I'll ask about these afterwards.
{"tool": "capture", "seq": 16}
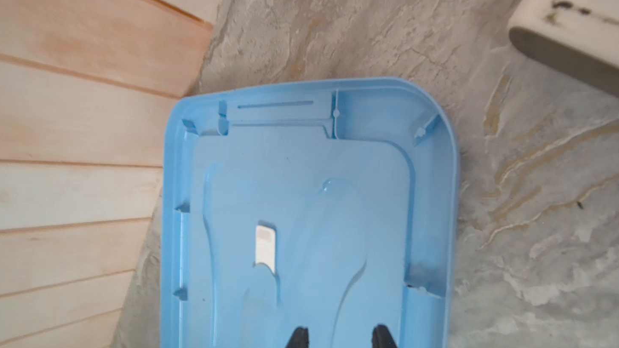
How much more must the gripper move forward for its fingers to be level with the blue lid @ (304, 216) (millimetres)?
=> Approximately 88 millimetres.
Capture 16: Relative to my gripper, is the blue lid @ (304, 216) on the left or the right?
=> Hmm, left.
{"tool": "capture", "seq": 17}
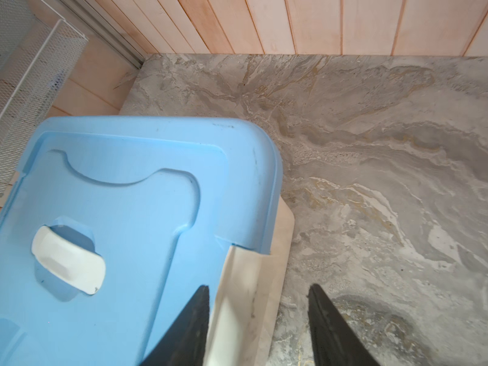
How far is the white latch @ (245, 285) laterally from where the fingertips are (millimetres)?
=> Should be 6 millimetres to the left.
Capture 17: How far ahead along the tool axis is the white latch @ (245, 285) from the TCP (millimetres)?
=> 11 millimetres forward.
